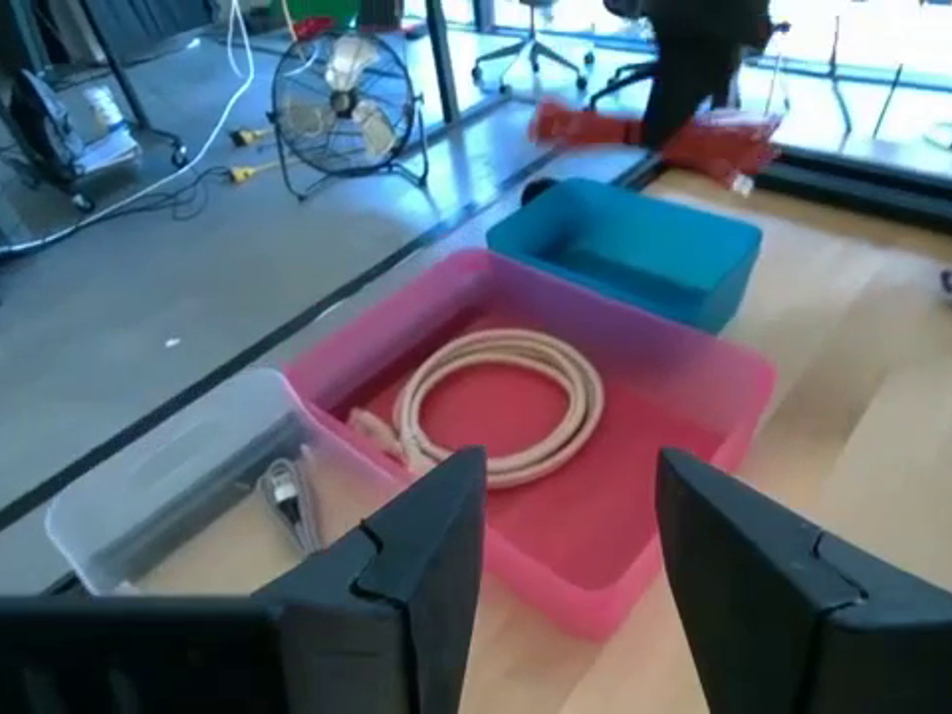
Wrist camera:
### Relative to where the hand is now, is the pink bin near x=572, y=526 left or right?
right

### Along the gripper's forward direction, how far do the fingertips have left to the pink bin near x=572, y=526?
9.0 in

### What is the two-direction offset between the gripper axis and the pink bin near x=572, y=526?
1.0 in to the right / 6.5 in down

